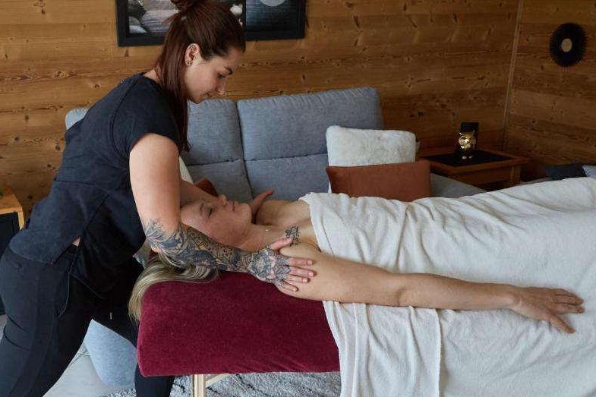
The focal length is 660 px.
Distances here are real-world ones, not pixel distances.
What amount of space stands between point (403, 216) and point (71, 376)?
1.48 meters

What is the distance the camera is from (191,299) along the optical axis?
5.15 ft

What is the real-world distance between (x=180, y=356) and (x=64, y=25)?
6.97 feet

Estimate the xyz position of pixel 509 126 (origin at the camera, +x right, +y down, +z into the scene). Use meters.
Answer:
(1.45, -0.49, 4.77)

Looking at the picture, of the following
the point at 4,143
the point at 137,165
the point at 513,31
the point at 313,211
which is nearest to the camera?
the point at 137,165

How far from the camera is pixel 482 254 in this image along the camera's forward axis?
1812 mm

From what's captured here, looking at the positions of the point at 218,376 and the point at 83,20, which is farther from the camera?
the point at 83,20

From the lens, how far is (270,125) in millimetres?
3285

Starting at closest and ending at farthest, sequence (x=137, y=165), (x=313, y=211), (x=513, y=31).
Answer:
(x=137, y=165) → (x=313, y=211) → (x=513, y=31)

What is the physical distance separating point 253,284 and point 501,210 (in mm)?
855

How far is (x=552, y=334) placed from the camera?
1.68 m

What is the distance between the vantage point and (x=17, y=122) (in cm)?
300

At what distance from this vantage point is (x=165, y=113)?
1426 millimetres

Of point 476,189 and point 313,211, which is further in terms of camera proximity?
point 476,189

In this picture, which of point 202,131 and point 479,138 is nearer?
point 202,131

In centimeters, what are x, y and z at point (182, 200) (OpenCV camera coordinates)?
(-33, 0, 186)

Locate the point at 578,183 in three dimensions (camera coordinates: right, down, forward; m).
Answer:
(0.89, -0.04, 2.21)

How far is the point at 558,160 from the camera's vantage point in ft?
14.7

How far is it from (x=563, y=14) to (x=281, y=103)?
2.06 meters

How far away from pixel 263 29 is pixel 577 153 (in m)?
2.17

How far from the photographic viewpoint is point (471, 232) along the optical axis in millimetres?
1863

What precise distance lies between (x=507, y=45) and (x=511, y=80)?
239mm

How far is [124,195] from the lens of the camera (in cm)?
149
